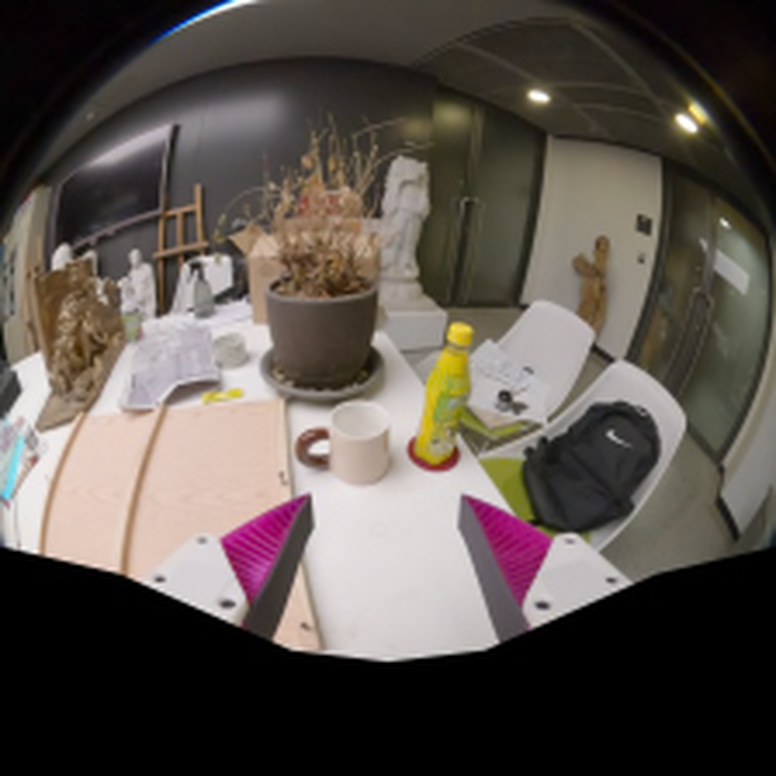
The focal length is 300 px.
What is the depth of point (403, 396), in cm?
63.0
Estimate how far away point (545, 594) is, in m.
0.065
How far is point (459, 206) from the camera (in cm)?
274.9
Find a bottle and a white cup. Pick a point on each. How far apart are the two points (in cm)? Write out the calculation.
Bottle: at (448, 386), depth ≈ 39.4 cm
White cup: at (358, 445), depth ≈ 39.1 cm
Offset across the image ≈ 14.1 cm
Depth offset = 39.4 − 39.1 = 0.3 cm
Straight-line distance = √(offset across the image² + depth offset²) = √(14.1² + 0.3²) = 14.1 cm
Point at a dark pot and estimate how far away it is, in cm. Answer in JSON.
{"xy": [316, 344], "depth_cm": 52.8}
